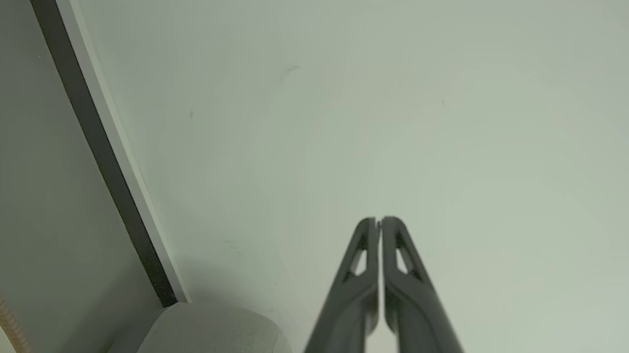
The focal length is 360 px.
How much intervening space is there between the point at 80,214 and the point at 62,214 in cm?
3.6

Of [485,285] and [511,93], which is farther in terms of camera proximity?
[485,285]

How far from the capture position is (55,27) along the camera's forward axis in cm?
60.0

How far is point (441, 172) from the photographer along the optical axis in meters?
0.627

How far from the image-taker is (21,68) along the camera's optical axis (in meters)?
0.575

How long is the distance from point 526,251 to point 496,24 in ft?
1.493

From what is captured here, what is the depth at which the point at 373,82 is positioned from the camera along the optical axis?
57.1 cm

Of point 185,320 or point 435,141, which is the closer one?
point 435,141

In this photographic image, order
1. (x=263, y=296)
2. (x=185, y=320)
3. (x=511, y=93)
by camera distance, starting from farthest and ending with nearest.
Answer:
(x=263, y=296)
(x=185, y=320)
(x=511, y=93)

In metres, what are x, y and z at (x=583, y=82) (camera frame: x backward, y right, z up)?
(-0.510, 0.424, 0.152)

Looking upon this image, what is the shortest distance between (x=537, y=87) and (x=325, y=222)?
1.479ft

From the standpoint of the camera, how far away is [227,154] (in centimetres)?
67.5

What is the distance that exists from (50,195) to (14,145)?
3.66 inches

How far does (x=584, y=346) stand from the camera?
0.783 m

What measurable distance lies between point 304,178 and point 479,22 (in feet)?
1.276

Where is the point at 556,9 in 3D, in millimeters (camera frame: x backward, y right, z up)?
(-474, 347, 245)

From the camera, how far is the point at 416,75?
21.82 inches

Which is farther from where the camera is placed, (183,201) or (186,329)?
(183,201)

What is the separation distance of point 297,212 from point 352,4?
383 mm

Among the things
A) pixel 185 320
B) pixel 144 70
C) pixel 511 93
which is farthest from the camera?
pixel 185 320

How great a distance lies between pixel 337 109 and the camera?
60.2 cm

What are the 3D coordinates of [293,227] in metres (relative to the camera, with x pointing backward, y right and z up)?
(-0.735, -0.041, -0.106)

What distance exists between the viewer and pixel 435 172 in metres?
0.627
